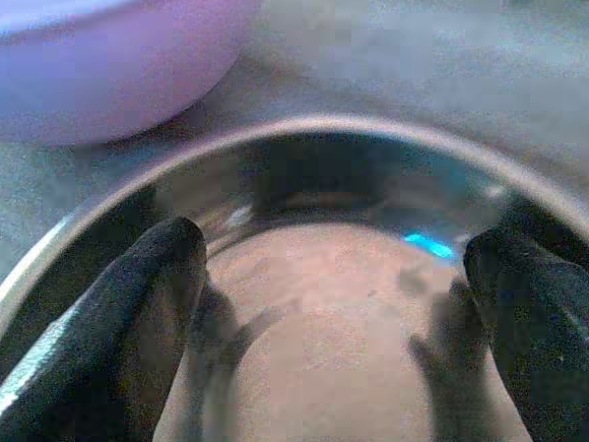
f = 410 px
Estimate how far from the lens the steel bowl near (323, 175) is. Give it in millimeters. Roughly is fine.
About 117 mm

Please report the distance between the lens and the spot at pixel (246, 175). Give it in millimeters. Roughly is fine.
About 116 mm

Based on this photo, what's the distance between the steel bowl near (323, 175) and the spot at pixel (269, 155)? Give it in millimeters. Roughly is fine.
About 16 mm

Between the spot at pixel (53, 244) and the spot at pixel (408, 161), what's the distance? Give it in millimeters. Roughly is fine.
About 93 mm

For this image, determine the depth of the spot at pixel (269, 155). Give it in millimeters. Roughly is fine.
About 113 mm

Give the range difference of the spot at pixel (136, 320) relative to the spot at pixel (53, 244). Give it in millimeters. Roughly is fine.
About -36 mm

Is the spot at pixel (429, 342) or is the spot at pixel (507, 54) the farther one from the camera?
The spot at pixel (507, 54)

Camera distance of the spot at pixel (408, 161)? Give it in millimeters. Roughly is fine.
About 111 mm

